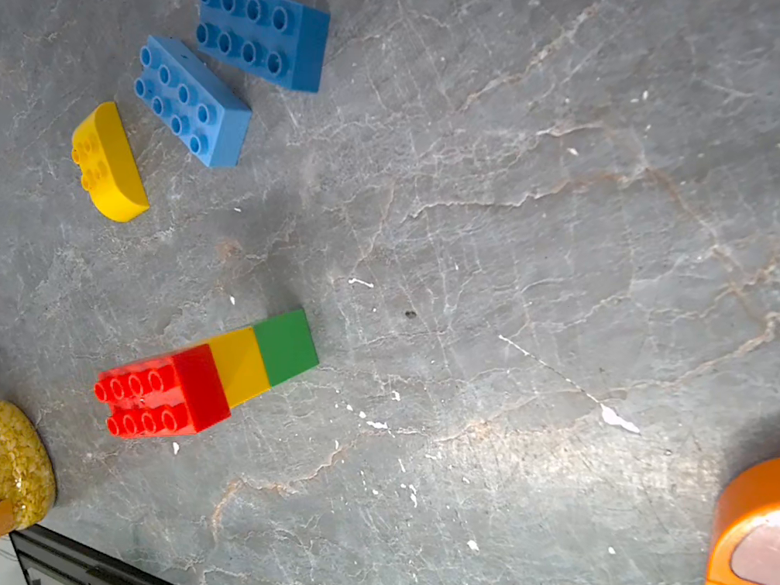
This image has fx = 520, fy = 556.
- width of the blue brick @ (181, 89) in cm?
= 3.5
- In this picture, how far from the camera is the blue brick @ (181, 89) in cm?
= 26.7
